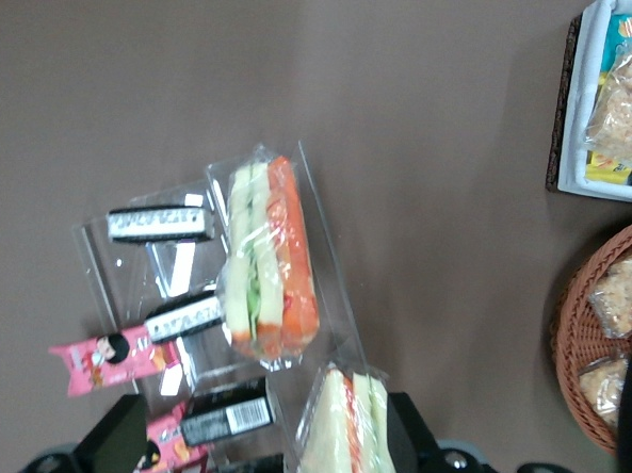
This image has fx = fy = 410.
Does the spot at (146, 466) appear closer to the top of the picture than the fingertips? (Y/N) N.
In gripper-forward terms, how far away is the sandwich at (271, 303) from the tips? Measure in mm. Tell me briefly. The gripper's remaining advance to be level with the sandwich at (271, 303) is 66 mm.
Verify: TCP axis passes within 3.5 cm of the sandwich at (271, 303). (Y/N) Y
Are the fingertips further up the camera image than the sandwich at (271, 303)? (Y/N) N.
